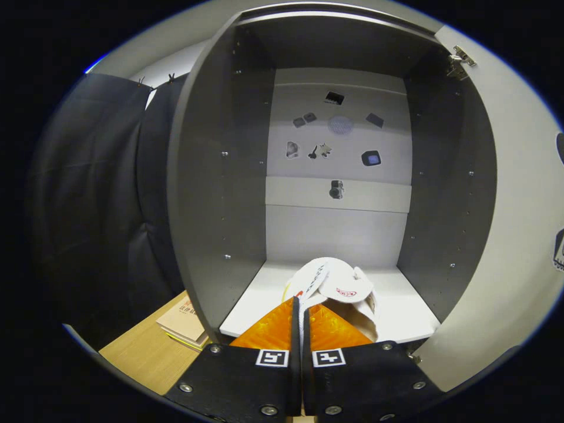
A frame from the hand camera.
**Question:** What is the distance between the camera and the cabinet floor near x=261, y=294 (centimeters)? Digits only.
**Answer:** 31.3

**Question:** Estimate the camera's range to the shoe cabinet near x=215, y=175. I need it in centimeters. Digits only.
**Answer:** 22.8

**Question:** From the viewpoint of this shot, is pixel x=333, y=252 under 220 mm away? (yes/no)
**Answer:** No.

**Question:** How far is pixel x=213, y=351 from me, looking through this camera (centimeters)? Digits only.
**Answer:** 6.2

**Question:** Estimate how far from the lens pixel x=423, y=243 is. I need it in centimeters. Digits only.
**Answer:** 29.9

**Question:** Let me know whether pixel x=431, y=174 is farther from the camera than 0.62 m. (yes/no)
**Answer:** No.

